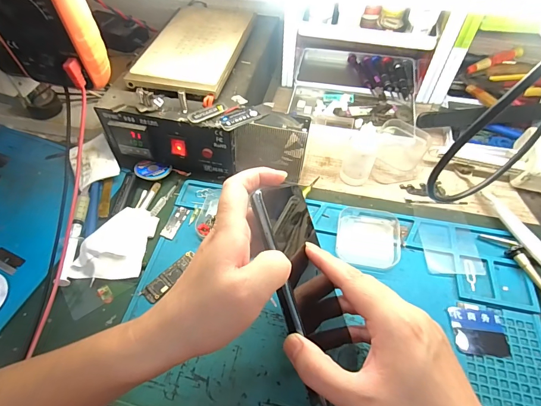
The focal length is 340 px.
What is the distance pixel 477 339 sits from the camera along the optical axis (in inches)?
12.44

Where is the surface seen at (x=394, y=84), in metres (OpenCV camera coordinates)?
(0.181, -0.176, 0.520)

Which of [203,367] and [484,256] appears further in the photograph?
[484,256]

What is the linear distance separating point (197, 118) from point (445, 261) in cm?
29.7

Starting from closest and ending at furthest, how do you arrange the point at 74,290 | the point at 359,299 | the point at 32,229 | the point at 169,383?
the point at 359,299 < the point at 169,383 < the point at 74,290 < the point at 32,229

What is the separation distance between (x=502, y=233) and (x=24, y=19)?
0.49 metres

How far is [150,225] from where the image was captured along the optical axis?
38.2cm

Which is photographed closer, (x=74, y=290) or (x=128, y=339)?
(x=128, y=339)

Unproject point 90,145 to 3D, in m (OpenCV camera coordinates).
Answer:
(-0.237, -0.075, 0.433)

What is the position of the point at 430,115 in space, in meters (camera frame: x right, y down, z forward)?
(0.200, -0.110, 0.446)

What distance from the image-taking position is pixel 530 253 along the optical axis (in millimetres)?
353

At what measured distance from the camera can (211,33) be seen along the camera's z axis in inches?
17.39

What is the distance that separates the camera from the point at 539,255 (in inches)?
13.69

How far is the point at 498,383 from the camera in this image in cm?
29.9

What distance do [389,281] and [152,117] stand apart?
30.5 centimetres

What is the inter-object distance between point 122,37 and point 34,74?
0.839ft

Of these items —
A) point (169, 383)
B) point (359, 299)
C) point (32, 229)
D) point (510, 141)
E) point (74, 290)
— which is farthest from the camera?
point (510, 141)

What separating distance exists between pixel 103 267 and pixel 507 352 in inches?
15.06

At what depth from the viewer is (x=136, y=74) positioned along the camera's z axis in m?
0.39

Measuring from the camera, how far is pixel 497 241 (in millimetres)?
376

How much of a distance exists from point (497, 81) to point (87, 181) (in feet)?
1.87

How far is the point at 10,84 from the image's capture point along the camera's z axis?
377 millimetres

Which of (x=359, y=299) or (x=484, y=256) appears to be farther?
(x=484, y=256)
